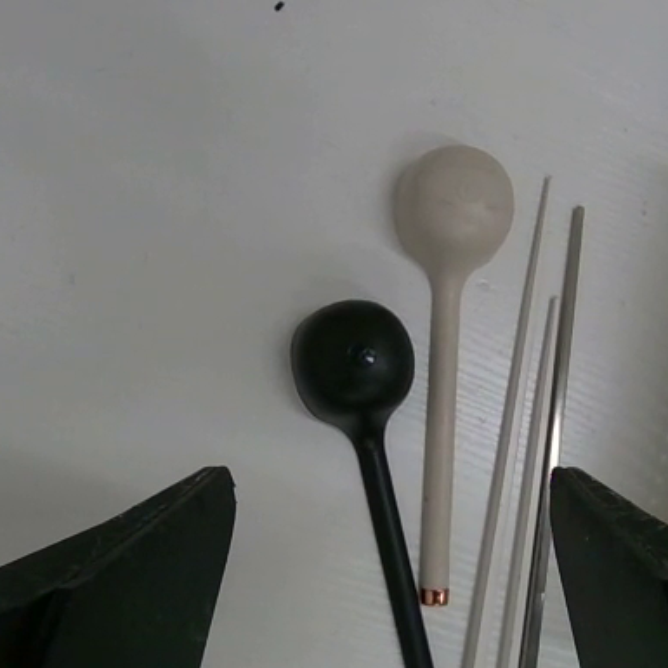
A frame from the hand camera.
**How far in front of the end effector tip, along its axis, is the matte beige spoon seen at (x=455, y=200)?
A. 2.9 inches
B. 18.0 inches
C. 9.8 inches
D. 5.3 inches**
D

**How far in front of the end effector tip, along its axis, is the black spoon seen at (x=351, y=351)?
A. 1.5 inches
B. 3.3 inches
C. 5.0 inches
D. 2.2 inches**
B

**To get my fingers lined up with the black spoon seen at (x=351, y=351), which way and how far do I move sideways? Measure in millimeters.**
Left 15 millimeters.

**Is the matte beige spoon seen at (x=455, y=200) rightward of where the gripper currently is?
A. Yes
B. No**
A

